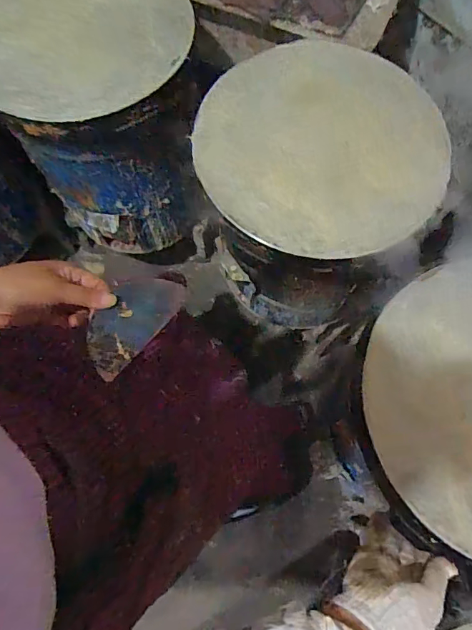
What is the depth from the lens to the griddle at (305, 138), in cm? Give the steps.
Opposite edges: (191, 150), (451, 150)
Actual size across the view: about 39.8 cm
Apparent size = 451 - 191 = 260 px
Focal length: about 430 px
Distance from the camera = focal length * actual size / apparent size = 430 * 39.8 / 260 = 65.8 cm
